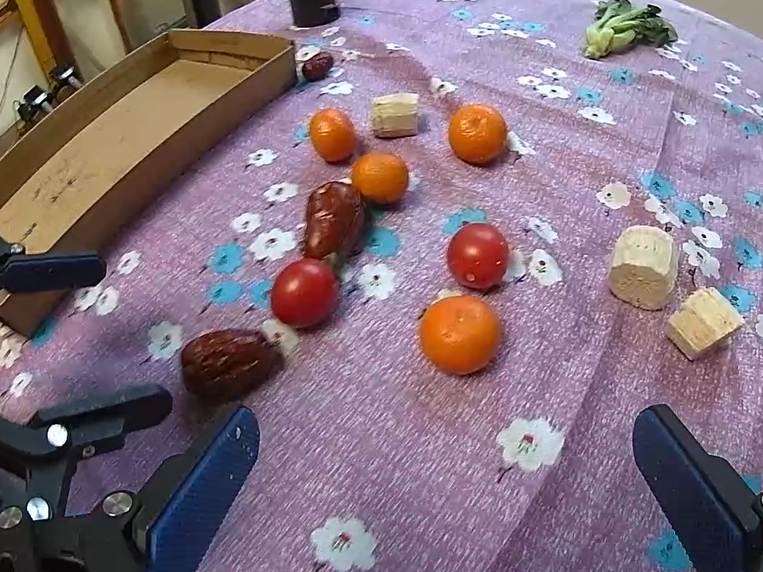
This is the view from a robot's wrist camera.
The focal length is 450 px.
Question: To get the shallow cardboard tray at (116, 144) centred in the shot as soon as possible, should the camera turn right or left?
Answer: left

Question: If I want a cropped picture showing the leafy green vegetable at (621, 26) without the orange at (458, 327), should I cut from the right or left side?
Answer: left

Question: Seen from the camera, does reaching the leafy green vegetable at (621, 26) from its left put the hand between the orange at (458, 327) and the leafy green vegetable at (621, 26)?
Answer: yes

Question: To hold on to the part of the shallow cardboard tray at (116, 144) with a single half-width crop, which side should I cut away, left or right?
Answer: right

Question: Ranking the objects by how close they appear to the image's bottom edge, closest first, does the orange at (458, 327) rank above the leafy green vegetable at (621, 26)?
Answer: yes

